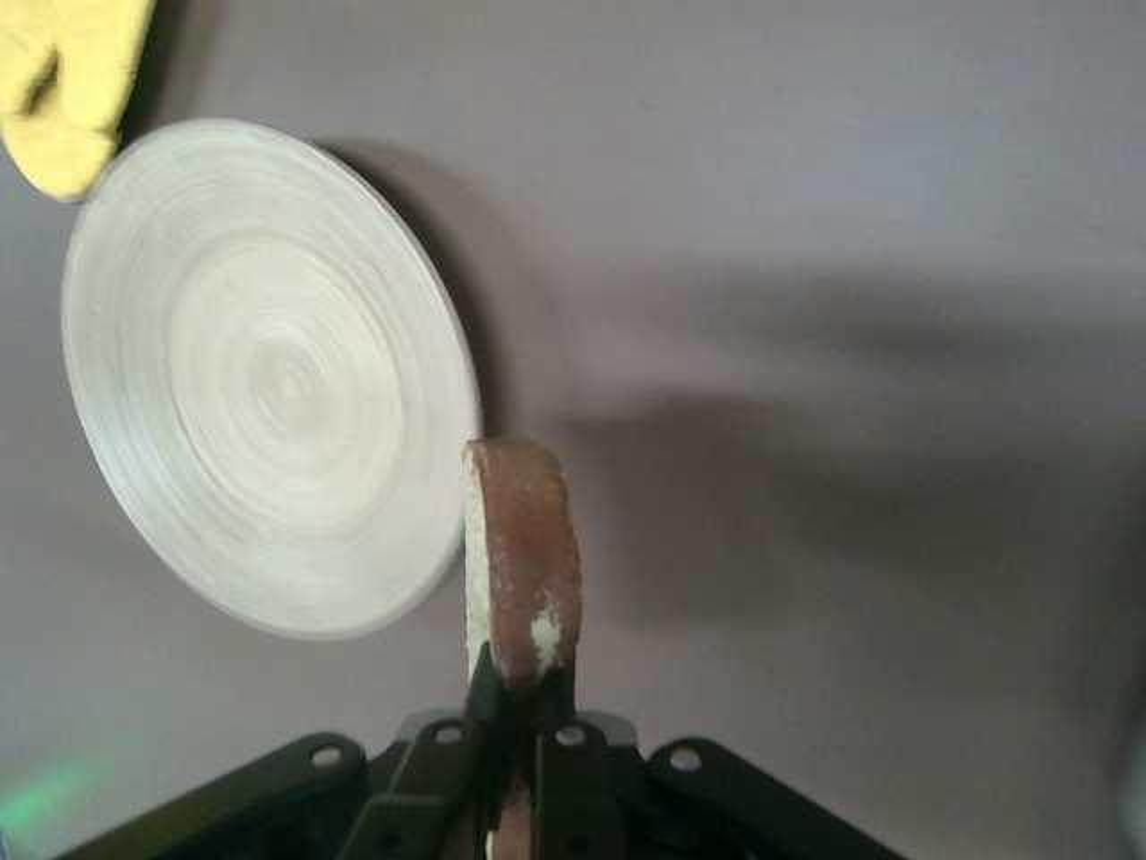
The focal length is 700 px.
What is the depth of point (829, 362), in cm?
31.3
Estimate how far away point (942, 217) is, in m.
0.282
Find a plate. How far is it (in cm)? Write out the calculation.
Location: (269, 357)
Opposite edges: (166, 130), (378, 625)
Apparent size = sqrt((378 - 166)^2 + (625 - 130)^2) = 538 px
True size: about 29.9 cm
Distance = focal length * true size / apparent size = 700 * 29.9 / 538 = 38.9 cm
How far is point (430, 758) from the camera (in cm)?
11.2
